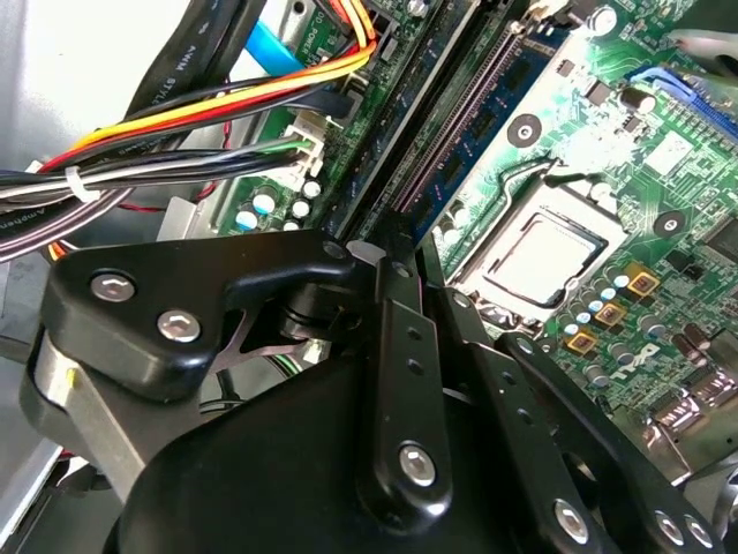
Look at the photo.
Out of the surface at (212, 207) and the surface at (407, 151), which one is the farther away?
Answer: the surface at (212, 207)
Compute the depth of the surface at (612, 184) in camera coordinates.
Answer: approximately 169 millimeters
Range to the surface at (581, 511)?
Answer: approximately 70 millimeters
